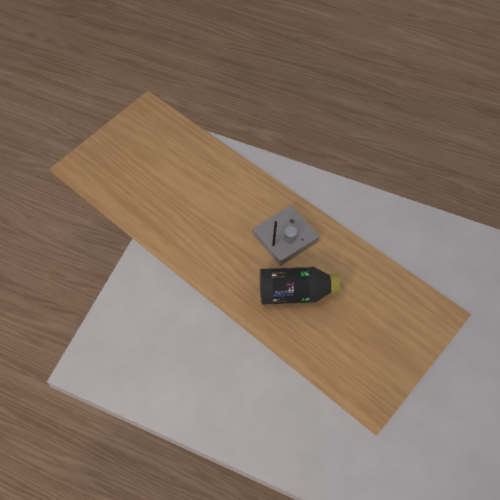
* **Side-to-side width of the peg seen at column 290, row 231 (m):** 0.019
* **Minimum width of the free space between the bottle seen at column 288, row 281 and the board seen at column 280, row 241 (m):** 0.022
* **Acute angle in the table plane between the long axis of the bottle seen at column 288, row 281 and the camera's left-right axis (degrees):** 3
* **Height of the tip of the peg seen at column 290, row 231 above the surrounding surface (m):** 0.020
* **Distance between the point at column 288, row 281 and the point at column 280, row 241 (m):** 0.095
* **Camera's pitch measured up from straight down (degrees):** 30
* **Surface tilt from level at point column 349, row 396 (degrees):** 0
